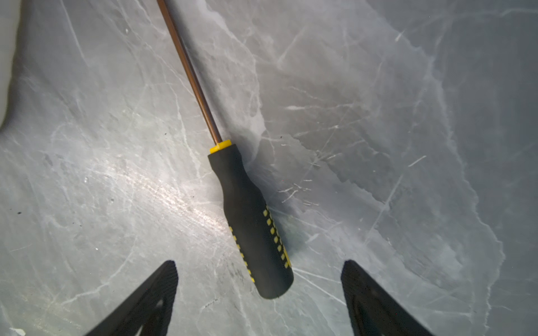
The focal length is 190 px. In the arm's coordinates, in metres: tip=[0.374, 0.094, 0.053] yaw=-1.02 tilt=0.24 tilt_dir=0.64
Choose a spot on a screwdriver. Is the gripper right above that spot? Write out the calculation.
Screwdriver: at (247, 209)
Where the gripper would land: (262, 249)
Offset right in the image ≈ -0.009 m
Offset up in the image ≈ 0.022 m
Image right, in the arm's axes = (cos(yaw), sin(yaw)) = (cos(-1.02), sin(-1.02)) = (0.523, -0.852)
Image up, in the arm's axes = (-sin(yaw), cos(yaw)) = (0.852, 0.523)
Move = offset right × image right + offset up × image up = -0.009 × (0.523, -0.852) + 0.022 × (0.852, 0.523) = (0.014, 0.019) m
New position = tip + move = (0.374, 0.094) + (0.014, 0.019) = (0.388, 0.113) m
Distance to move = √(0.014² + 0.019²) = 0.024 m
Lined up (within 0.02 m)? 0.024 ≥ 0.02, so no
